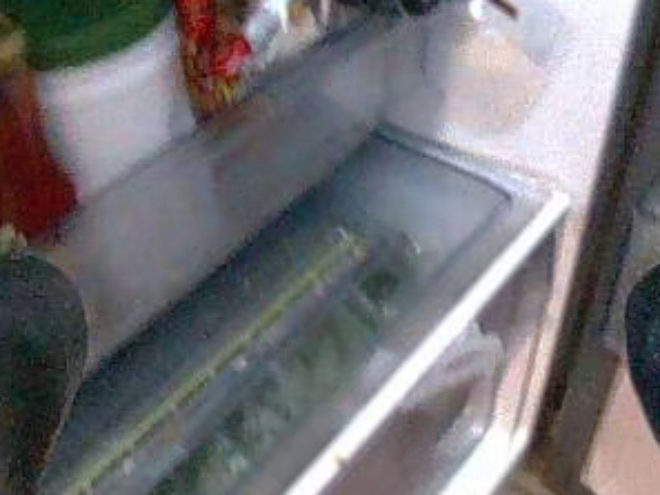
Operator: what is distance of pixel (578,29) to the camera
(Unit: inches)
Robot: ~19.5in
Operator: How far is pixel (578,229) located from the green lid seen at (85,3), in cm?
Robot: ~34.3cm
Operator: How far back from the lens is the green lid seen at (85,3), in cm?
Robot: ~38.9cm
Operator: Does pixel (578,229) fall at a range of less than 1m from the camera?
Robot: yes
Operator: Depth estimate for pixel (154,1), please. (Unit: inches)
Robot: ~15.9in
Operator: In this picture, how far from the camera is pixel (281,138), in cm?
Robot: ~50.8cm
